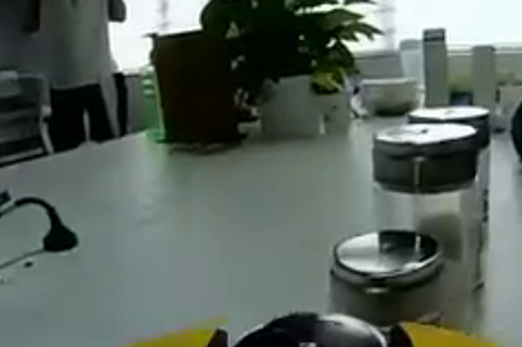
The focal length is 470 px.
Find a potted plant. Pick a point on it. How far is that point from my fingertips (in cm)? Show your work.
Where the fingertips would meet: at (303, 303), depth ≈ 12.4 cm
Potted plant: at (290, 32), depth ≈ 97.8 cm
Ahead = object depth - fingertip depth = 97.8 - 12.4 = 85.4 cm
Right of the fingertips ≈ -4.4 cm
Down from the fingertips ≈ -24.8 cm
Straight-line distance = √(ahead² + right² + down²) = √(85.4² + (-4.4)² + (-24.8)²) = 89.0 cm
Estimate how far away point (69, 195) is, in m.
0.64
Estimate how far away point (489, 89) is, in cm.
116.7
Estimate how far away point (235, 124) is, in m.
1.03
